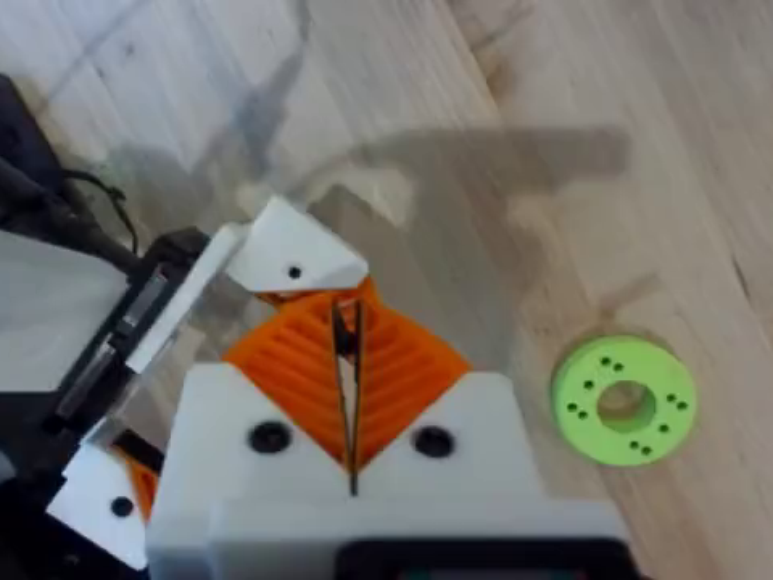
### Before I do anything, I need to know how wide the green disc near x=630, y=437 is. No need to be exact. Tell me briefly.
Around 9 cm across.

